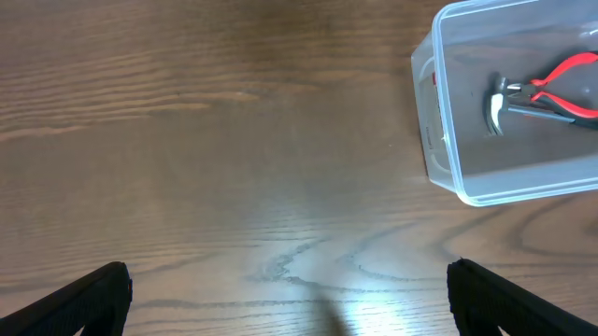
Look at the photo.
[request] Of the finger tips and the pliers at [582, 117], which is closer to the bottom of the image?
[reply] The finger tips are nearer the bottom of the image than the pliers at [582, 117].
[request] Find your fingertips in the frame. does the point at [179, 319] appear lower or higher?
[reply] In the frame, the point at [179, 319] appears lower than the fingertips.
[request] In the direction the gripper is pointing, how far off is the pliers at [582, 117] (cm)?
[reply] Approx. 26.0 centimetres.
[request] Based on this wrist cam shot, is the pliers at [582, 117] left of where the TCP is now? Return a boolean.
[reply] False
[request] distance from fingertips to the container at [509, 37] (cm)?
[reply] That's about 41.3 centimetres.
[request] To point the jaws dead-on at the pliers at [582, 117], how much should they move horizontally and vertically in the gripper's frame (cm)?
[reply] The gripper should go 31.7 centimetres to the right and 2.5 centimetres down.
